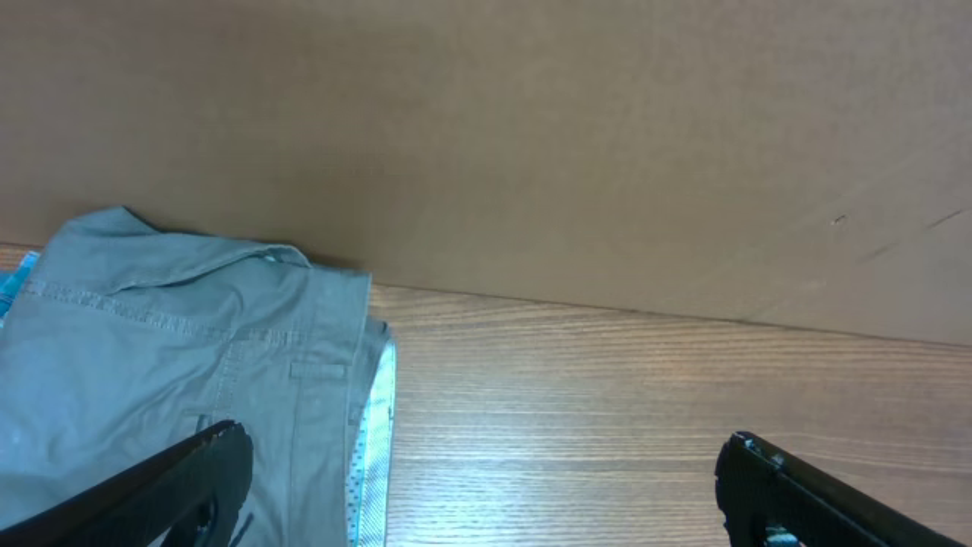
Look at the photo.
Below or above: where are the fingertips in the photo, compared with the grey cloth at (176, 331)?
Below

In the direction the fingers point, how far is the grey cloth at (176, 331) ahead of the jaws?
232 mm

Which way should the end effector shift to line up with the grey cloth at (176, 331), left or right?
Left

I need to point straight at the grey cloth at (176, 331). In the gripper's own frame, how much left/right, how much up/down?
Left by 228 mm and down by 123 mm

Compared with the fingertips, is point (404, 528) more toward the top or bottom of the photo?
Bottom

